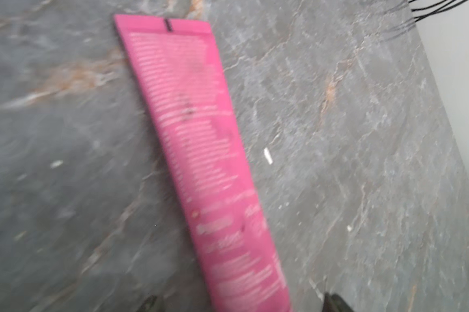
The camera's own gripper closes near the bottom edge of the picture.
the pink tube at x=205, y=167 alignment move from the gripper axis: left 15 mm and up 34 mm
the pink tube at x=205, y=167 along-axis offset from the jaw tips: 32 mm
